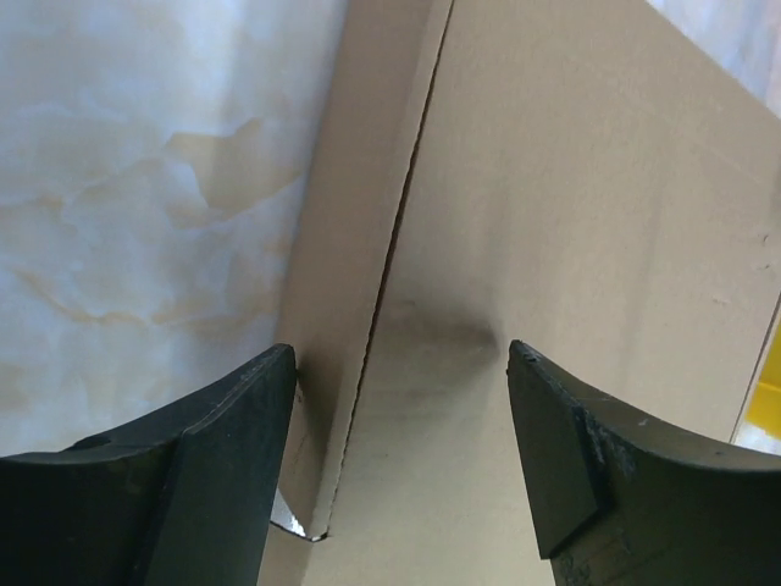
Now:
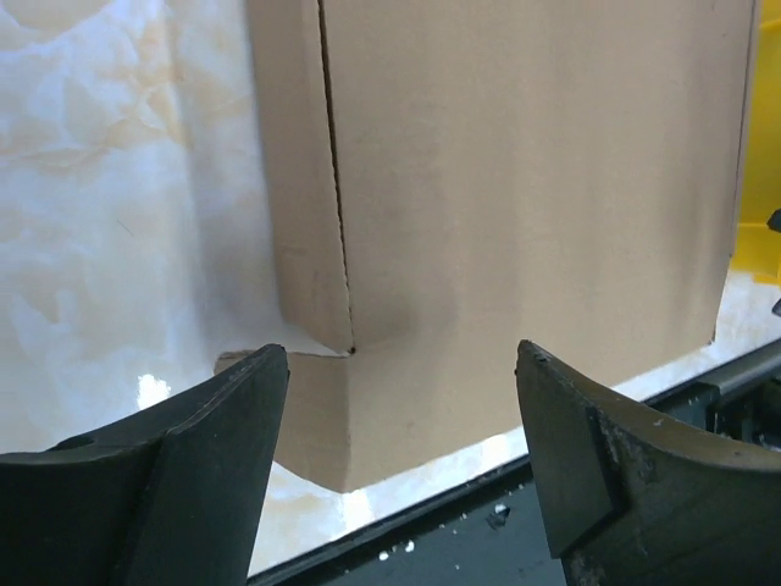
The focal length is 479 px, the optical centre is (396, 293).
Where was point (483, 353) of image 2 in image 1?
hidden
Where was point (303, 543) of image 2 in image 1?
out of view
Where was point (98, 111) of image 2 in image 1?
[253, 281]
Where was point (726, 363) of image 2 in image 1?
hidden
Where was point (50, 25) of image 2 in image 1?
[232, 205]
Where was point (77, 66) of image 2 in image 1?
[245, 241]
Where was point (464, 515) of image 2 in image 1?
out of view
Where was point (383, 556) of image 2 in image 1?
out of view
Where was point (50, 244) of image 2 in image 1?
hidden
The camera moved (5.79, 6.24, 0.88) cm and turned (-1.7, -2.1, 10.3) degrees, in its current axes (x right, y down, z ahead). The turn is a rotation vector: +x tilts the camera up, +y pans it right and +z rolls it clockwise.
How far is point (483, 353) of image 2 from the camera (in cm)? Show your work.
In image 1: hidden, so can't triangulate
Depth ≈ 19.2 cm
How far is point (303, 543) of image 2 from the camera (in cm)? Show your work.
In image 1: out of view, so can't triangulate
Depth ≈ 23.3 cm
